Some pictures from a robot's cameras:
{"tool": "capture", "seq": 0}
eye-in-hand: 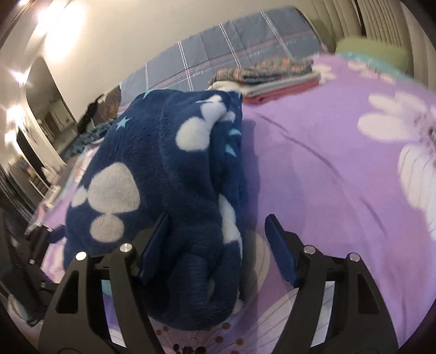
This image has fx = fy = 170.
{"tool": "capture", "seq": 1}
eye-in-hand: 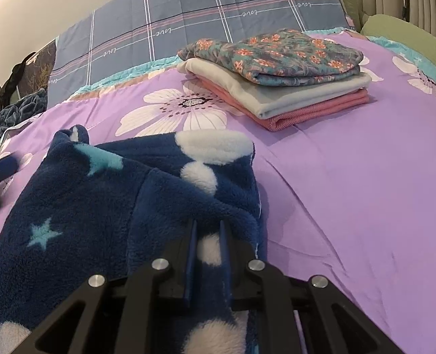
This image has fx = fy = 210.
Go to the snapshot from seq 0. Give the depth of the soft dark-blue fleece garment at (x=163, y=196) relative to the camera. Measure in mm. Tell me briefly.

Approximately 112mm.

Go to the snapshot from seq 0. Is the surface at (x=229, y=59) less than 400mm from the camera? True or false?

false

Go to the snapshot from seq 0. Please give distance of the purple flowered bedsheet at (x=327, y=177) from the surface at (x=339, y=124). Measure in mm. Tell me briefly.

That's roughly 77mm.

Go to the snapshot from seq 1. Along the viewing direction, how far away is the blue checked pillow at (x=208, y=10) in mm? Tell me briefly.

About 654mm.

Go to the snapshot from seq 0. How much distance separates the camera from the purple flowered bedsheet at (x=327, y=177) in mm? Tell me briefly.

117mm from the camera.

